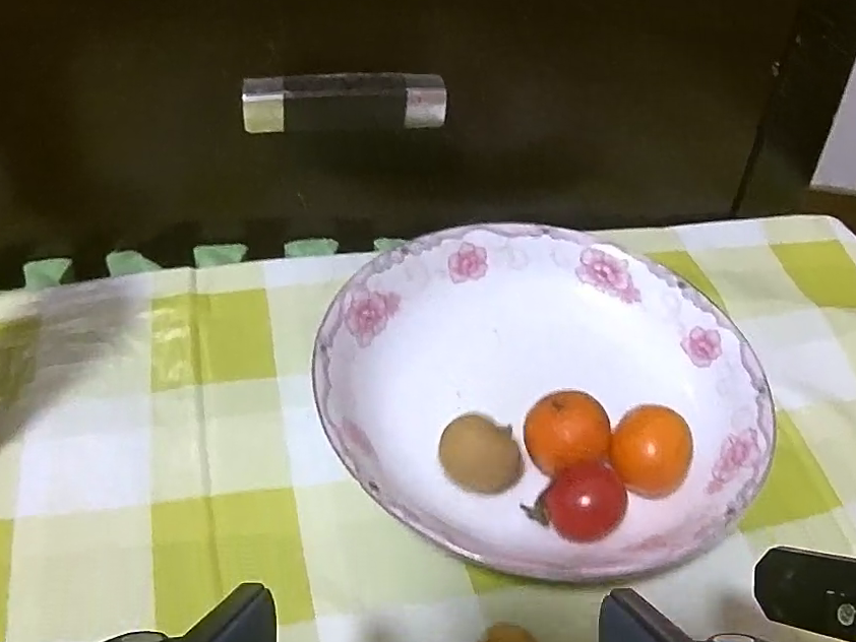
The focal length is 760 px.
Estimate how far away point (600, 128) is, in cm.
35.6
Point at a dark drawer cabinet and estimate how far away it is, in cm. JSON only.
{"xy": [342, 45], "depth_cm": 30.2}
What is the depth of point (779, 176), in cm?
39.1
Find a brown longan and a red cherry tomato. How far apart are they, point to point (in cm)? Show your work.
Brown longan: pixel (480, 452), depth: about 26.6 cm
Red cherry tomato: pixel (585, 501), depth: about 25.8 cm
Gap across the image: about 3.9 cm
Depth gap = 26.6 - 25.8 = 0.8 cm
Straight-line distance = sqrt(gap across the image^2 + depth gap^2) = sqrt(3.9^2 + 0.8^2) = 4.0 cm
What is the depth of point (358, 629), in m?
0.249
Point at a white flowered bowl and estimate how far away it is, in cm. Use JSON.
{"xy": [659, 309], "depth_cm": 33.5}
